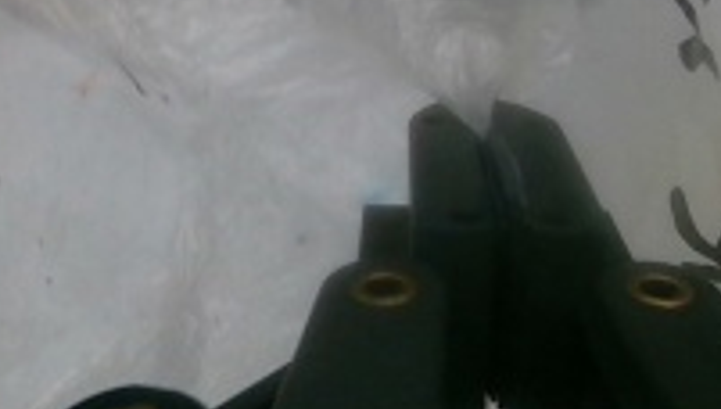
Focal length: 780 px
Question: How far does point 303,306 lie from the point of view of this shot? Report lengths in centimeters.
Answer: 17.8

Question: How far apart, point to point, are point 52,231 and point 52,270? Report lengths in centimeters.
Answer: 1.2

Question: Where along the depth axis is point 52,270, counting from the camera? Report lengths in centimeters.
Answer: 19.1

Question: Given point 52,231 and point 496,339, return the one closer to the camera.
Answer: point 496,339

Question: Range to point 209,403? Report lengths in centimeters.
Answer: 16.7

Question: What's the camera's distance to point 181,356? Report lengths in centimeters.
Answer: 17.4

